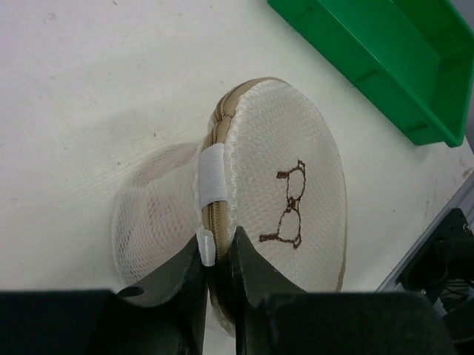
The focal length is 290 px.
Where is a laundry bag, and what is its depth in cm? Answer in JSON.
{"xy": [264, 174], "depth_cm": 15.7}
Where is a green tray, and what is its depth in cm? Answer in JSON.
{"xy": [404, 51], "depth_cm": 50.6}
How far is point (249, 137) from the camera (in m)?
0.15
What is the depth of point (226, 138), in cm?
13.7
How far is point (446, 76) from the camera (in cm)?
52.4
